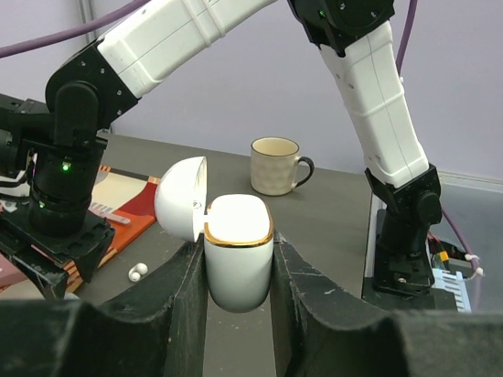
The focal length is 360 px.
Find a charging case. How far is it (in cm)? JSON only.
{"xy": [235, 224], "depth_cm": 11.5}
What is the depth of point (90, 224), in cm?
40.3
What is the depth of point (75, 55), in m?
0.288
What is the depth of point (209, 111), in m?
0.883
